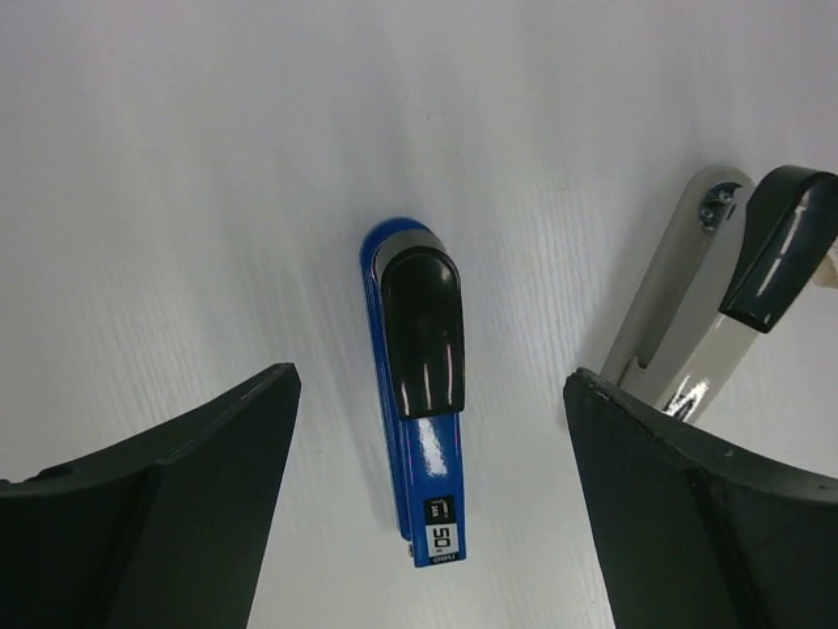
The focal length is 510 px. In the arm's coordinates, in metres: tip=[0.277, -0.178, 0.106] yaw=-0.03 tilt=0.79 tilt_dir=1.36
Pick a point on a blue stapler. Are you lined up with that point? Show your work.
Blue stapler: at (411, 278)
Spot straight below the gripper: (415, 362)
Offset right in the image ≈ -0.002 m
Offset up in the image ≈ 0.030 m
Image right, in the arm's axes = (cos(yaw), sin(yaw)) = (cos(-0.03), sin(-0.03)) = (1.000, -0.030)
Image up, in the arm's axes = (-sin(yaw), cos(yaw)) = (0.030, 1.000)
Move = offset right · image right + offset up · image up = -0.002 · (1.000, -0.030) + 0.030 · (0.030, 1.000) = (-0.001, 0.030) m
Goal = tip + move = (0.277, -0.178) + (-0.001, 0.030) = (0.276, -0.148) m
Distance to move = √((-0.001)² + 0.030²) = 0.030 m
Lined up (within 0.02 m)? 0.030 ≥ 0.02, so no
